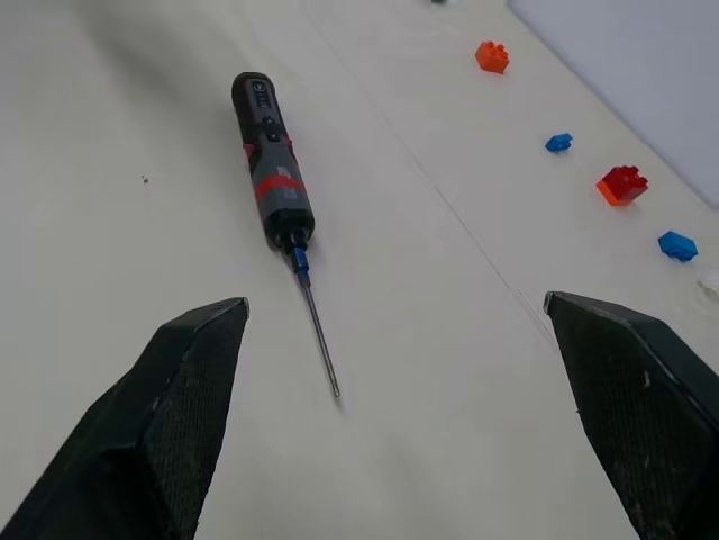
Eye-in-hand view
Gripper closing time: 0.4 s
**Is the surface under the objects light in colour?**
Yes, the surface is a pale off-white.

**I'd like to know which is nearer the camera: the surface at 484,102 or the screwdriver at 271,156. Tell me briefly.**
That's the screwdriver at 271,156.

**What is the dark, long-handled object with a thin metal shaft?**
It is a cordless electric screwdriver.

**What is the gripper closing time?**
0.4 s

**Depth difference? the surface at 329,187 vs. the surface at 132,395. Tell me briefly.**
by 28.4 centimeters

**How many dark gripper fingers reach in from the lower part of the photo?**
There are two gripper fingers.

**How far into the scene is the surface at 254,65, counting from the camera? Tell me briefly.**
It's roughly 40.0 centimeters from the lens.

